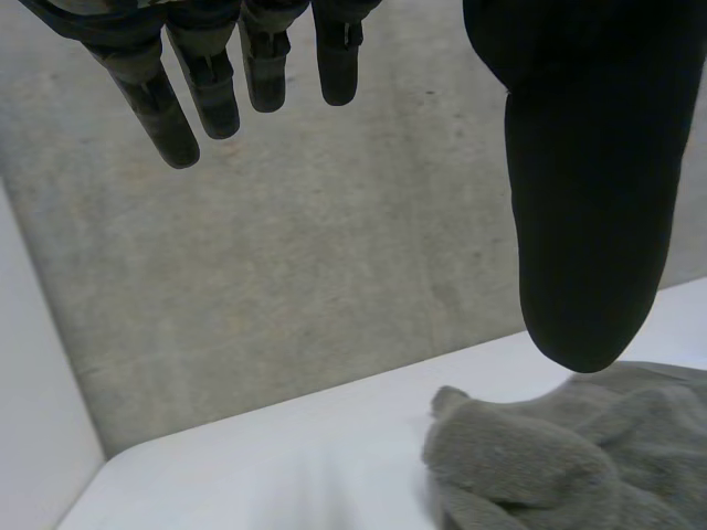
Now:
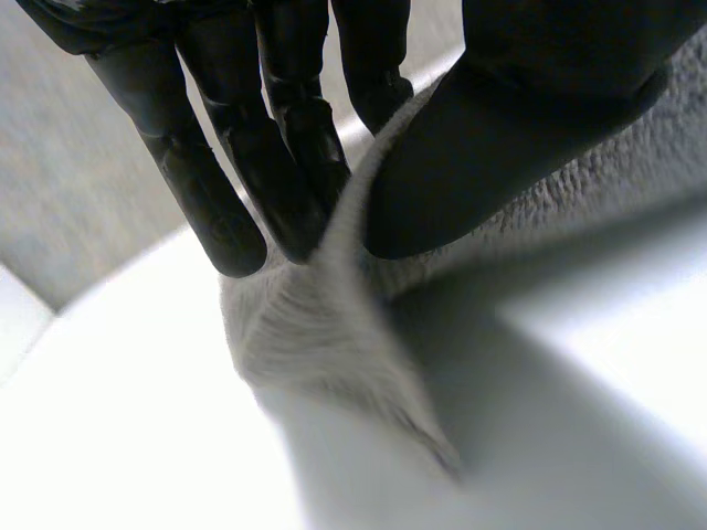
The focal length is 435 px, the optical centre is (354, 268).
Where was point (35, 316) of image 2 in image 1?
[89, 461]
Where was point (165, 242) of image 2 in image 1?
[217, 424]
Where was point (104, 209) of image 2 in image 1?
[181, 382]
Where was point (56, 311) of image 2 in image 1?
[108, 458]
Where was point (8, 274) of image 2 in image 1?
[85, 414]
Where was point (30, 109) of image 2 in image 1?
[162, 297]
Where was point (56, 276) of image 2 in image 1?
[120, 424]
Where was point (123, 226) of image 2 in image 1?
[189, 400]
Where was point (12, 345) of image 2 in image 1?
[63, 495]
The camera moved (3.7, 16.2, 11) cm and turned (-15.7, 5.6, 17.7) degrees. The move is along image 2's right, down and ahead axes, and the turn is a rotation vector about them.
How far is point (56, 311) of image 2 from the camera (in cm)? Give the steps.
Same point in image 1: (108, 458)
Lens distortion: small
With the camera's turn undone = (108, 458) rotated by (15.7, -5.6, -17.7) degrees = (127, 403)
Disparity in y = 403 - 311 = 92 px
Pixels from centre = 403 - 268 = 135 px
Depth = (focal length × move down - pixels from centre × move ahead) / disparity = (435 × 16.2 - 135 × 11) / 92 = (7047 - 1485) / 92 = 5562 / 92 = 60.5 cm
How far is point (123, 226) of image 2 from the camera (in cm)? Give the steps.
Same point in image 1: (189, 400)
Lens distortion: small
With the camera's turn undone = (189, 400) rotated by (15.7, -5.6, -17.7) degrees = (180, 330)
Disparity in y = 330 - 226 = 104 px
Pixels from centre = 330 - 268 = 62 px
Depth = (focal length × move down - pixels from centre × move ahead) / disparity = (435 × 16.2 - 62 × 11) / 104 = (7047 - 682) / 104 = 6365 / 104 = 61.2 cm
